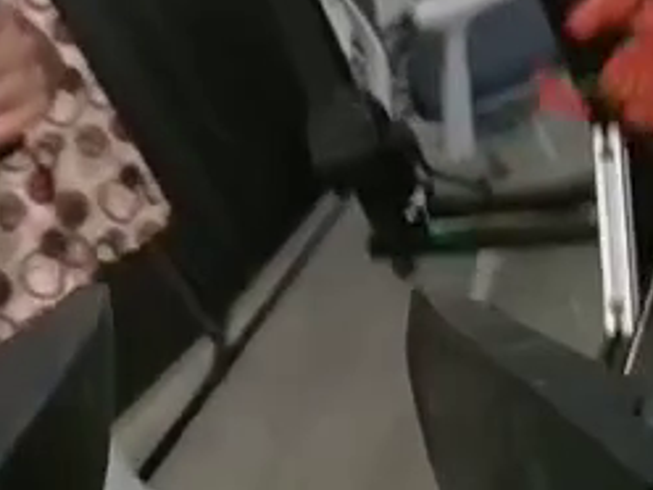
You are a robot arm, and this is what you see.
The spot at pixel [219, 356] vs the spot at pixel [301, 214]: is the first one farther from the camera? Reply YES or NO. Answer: NO
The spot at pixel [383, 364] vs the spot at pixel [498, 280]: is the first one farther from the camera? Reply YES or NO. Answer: YES
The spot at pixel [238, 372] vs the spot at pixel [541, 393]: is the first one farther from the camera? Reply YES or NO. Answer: YES
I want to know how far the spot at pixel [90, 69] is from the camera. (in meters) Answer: 2.31 metres
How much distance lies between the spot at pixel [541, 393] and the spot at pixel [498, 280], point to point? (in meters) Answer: 0.71 metres
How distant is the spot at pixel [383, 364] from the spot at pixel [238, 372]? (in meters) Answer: 0.47 metres
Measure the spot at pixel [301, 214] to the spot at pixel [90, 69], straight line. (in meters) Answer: 0.90 metres
